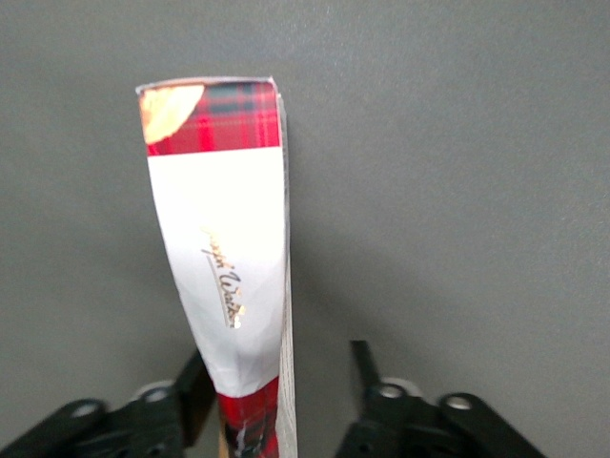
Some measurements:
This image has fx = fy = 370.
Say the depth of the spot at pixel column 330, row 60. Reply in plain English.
The estimated depth of the spot at pixel column 330, row 60 from the camera is 17.7 centimetres.
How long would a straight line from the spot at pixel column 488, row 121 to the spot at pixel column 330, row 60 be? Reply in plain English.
The distance from the spot at pixel column 488, row 121 to the spot at pixel column 330, row 60 is 8.3 centimetres.
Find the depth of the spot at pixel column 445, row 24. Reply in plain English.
The depth at the spot at pixel column 445, row 24 is 17.3 centimetres.
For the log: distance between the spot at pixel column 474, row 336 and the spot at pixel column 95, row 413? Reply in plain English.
The spot at pixel column 474, row 336 and the spot at pixel column 95, row 413 are 18.3 centimetres apart.
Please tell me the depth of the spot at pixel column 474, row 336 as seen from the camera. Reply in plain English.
The camera sees the spot at pixel column 474, row 336 at a depth of 20.4 centimetres.
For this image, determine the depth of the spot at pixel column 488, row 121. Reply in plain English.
Seen from the camera, the spot at pixel column 488, row 121 lies at a depth of 18.1 centimetres.
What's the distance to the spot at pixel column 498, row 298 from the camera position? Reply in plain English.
The camera is separated from the spot at pixel column 498, row 298 by 19.9 centimetres.
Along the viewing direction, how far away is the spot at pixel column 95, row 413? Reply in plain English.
The depth of the spot at pixel column 95, row 413 is 10.3 centimetres.
